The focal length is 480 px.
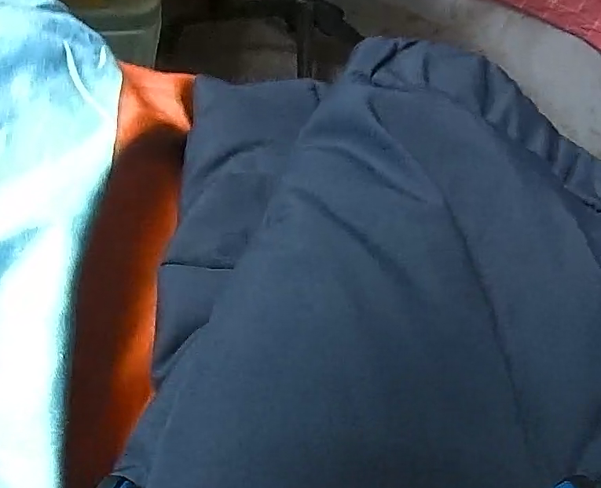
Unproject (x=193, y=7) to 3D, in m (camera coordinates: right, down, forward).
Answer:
(-0.326, -0.728, 1.316)

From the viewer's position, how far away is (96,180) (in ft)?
0.515

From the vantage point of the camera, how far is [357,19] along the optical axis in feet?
5.089

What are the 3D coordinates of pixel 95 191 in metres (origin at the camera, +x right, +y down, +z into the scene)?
(-0.070, -0.021, 0.155)

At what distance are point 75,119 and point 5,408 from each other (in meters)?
0.105

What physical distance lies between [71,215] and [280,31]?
1380 mm

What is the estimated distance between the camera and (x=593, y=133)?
1819mm

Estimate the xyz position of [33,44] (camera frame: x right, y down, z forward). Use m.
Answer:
(-0.109, -0.088, 0.166)

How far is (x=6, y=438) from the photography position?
0.110 m

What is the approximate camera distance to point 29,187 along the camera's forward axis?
0.468ft

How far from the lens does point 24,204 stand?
13.9 centimetres

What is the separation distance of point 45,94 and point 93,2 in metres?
0.527

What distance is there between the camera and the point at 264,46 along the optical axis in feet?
4.226

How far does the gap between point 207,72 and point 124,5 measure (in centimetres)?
53.5

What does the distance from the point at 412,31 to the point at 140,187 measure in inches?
64.78

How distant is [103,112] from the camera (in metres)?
0.176

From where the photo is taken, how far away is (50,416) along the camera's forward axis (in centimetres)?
11.5
